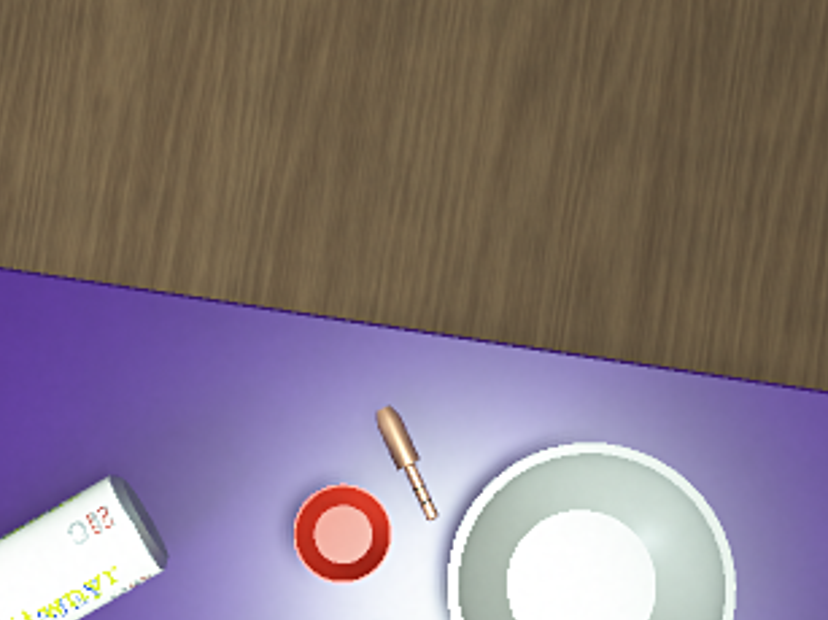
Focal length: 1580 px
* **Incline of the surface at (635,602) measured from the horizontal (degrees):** 0
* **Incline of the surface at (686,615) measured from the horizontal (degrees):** 46
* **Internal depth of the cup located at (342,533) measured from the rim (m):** 0.032
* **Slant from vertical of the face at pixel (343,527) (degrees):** 90
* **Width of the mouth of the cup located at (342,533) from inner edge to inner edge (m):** 0.046
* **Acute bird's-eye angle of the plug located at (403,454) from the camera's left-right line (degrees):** 65
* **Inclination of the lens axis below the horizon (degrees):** 81
